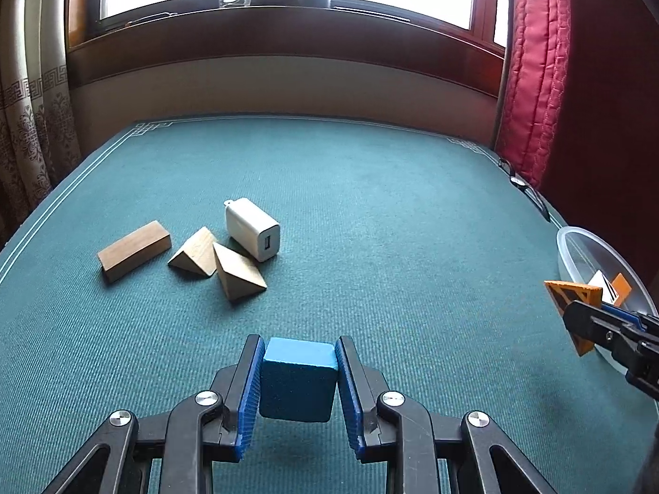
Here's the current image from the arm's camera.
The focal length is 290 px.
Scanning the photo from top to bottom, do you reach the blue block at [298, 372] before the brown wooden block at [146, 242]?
no

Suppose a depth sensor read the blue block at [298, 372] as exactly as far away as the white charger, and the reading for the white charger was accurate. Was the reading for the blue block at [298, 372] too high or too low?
too high

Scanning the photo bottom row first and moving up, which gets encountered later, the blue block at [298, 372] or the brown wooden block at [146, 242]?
the brown wooden block

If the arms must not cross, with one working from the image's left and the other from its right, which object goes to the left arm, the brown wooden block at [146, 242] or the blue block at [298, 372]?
the brown wooden block

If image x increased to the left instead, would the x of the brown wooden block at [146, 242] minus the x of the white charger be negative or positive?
positive

